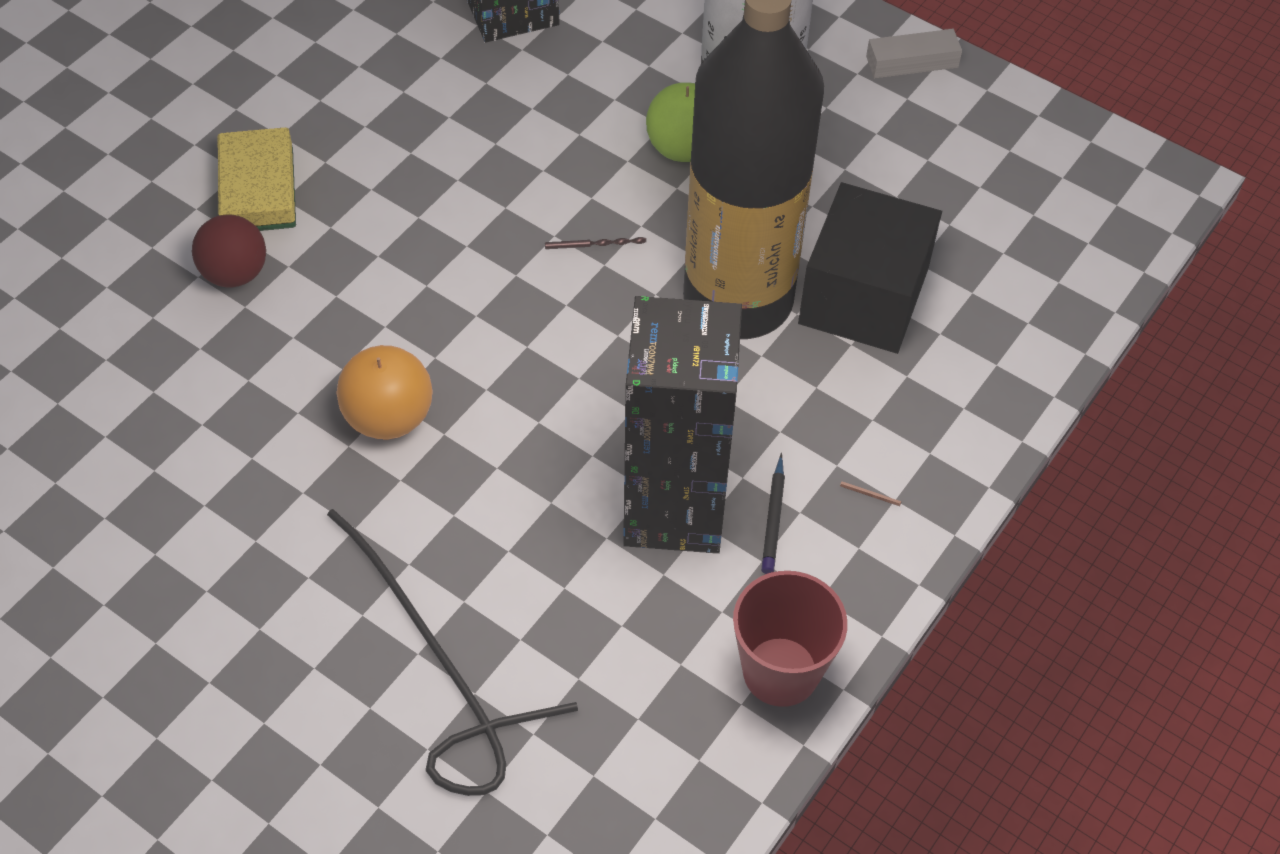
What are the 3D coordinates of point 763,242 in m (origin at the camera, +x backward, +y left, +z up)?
(-1.258, -0.089, 0.133)

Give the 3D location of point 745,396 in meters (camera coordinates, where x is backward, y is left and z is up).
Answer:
(-1.325, -0.080, 0.023)

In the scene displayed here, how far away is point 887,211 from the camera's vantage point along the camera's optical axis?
1.33 m

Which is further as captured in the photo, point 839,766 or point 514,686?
point 839,766

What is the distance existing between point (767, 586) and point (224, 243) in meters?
0.50

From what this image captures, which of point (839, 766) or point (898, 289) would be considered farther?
point (839, 766)

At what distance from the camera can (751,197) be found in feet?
3.99

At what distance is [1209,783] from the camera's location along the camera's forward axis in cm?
200.5

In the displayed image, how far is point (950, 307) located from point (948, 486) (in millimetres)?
167

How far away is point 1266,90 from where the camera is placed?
8.590ft

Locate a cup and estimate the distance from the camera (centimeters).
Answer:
[787, 635], 120.4 centimeters

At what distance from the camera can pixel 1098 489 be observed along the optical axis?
222.4 cm

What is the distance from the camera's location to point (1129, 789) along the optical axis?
2.00 meters

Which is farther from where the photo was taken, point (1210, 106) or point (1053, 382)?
point (1210, 106)

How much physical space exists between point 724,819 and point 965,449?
0.34m

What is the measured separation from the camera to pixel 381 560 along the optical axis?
1.24 meters

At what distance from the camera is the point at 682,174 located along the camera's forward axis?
1.45 m

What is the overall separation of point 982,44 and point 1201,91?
0.33m
